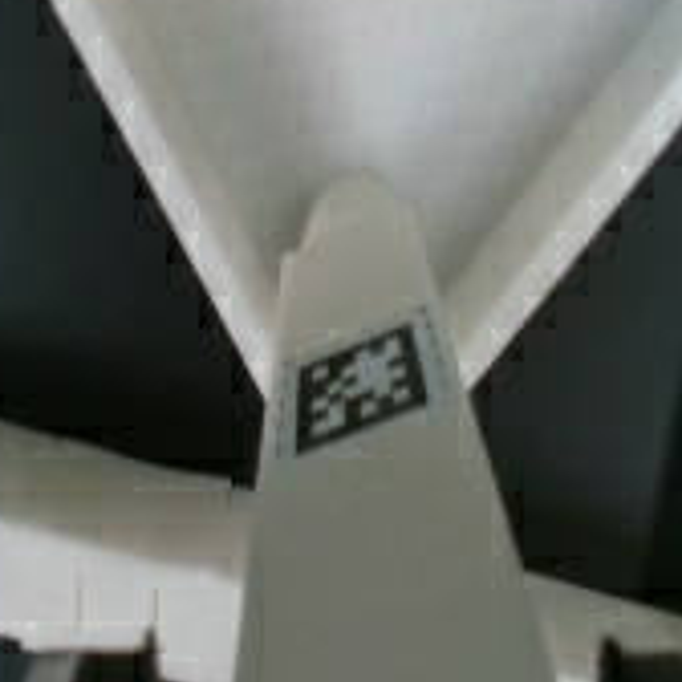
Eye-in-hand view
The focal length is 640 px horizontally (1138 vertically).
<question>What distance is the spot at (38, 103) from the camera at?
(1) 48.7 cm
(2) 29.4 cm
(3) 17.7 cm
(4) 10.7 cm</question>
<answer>(3)</answer>
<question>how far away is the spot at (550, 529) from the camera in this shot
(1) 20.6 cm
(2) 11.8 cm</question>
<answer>(1)</answer>
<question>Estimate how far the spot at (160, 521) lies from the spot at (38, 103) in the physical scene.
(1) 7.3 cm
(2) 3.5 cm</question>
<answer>(1)</answer>
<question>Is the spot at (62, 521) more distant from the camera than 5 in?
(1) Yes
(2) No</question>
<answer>(1)</answer>
